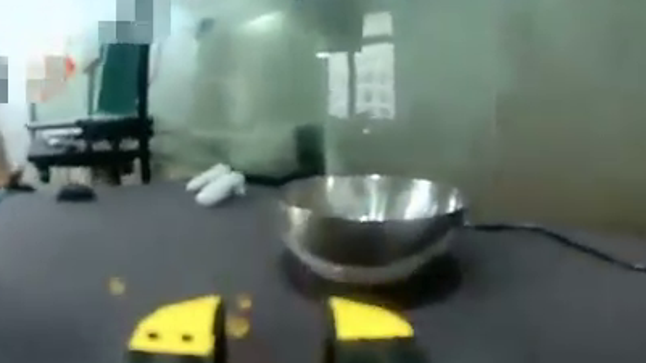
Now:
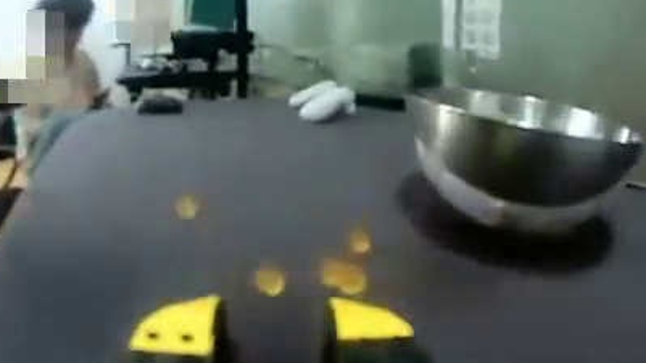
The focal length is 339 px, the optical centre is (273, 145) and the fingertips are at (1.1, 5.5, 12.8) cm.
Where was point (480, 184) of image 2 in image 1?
[328, 257]
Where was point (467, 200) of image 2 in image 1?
[322, 268]
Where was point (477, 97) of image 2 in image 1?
[330, 185]
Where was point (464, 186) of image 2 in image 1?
[317, 259]
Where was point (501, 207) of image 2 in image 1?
[343, 271]
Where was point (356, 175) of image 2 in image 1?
[242, 251]
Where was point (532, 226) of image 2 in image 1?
[367, 280]
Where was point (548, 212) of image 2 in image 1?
[378, 269]
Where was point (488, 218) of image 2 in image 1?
[338, 278]
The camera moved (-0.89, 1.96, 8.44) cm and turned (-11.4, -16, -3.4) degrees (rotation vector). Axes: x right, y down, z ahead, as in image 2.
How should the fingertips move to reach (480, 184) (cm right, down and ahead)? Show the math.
In image 1: (328, 257)
Lens distortion: too large to triangulate
Depth by eye: about 16.9 cm
Right of the camera: about 12.0 cm
Down from the camera: about 2.3 cm
From the fingertips = (right, down, depth) - fingertips = (12.0, 2.3, 16.9) - (1.1, 5.5, 12.8) = (10.9, -3.2, 4.1) cm
Between the fingers? no
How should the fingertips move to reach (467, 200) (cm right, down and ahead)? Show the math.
In image 1: (322, 268)
Lens distortion: too large to triangulate
Depth by eye: about 18.6 cm
Right of the camera: about 12.2 cm
Down from the camera: about 3.5 cm
From the fingertips = (right, down, depth) - fingertips = (12.2, 3.5, 18.6) - (1.1, 5.5, 12.8) = (11.1, -2.0, 5.8) cm
Between the fingers? no
